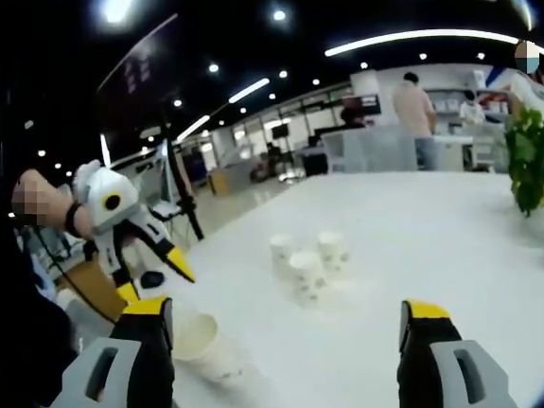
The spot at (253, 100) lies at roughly 5520 millimetres from the camera.
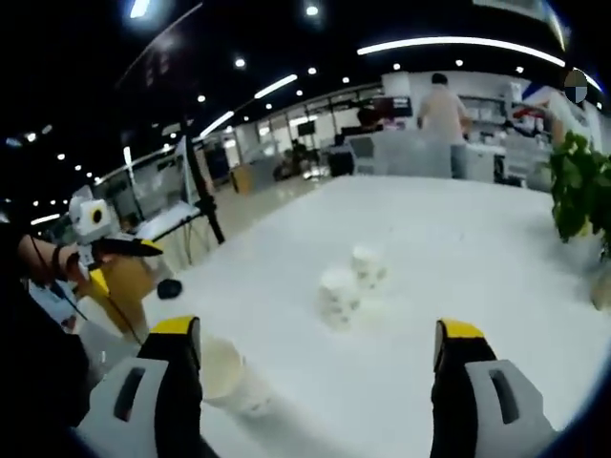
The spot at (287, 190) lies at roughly 4549 millimetres from the camera.
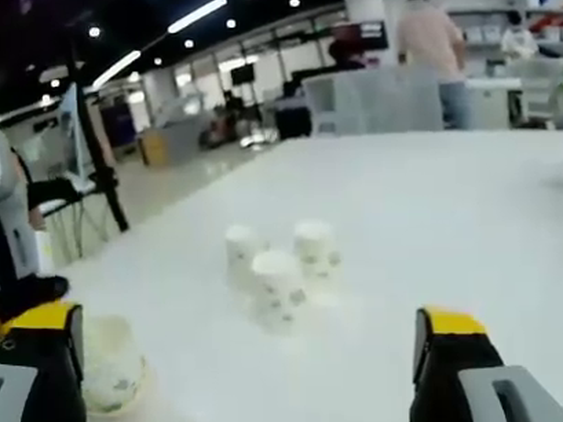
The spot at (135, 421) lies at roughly 207 millimetres from the camera.
